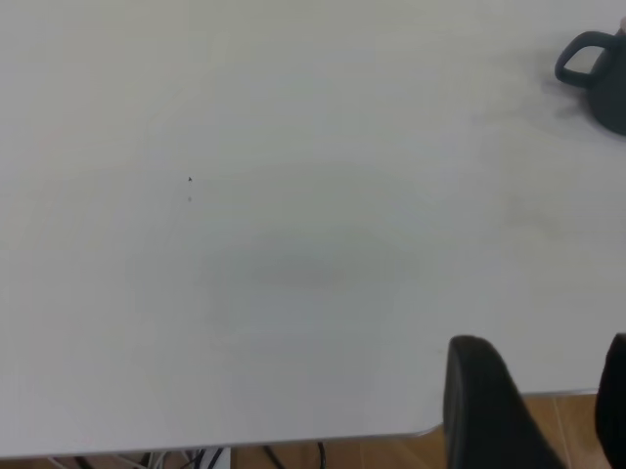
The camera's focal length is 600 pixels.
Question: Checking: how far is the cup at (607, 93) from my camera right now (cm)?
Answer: About 54.7 centimetres

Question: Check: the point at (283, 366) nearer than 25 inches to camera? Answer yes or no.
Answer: Yes

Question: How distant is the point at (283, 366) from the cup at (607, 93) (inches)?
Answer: About 14.9 inches

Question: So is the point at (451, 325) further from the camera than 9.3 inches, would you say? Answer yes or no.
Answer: Yes

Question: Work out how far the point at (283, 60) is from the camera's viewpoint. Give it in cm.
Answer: About 61.2 centimetres

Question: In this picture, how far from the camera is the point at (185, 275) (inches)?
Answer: About 20.2 inches

